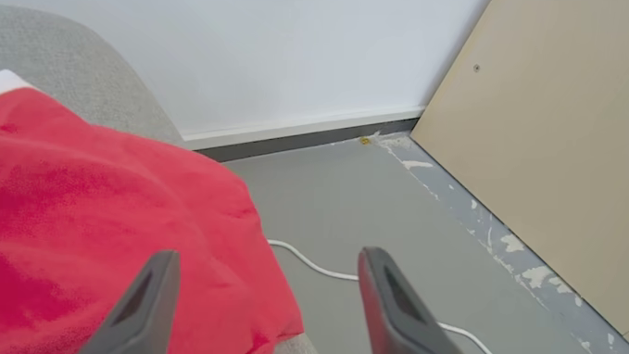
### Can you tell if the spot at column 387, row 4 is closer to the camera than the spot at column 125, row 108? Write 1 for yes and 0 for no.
0

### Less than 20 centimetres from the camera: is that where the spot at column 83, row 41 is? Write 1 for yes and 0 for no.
0

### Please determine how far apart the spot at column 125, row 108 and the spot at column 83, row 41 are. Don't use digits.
Ten centimetres

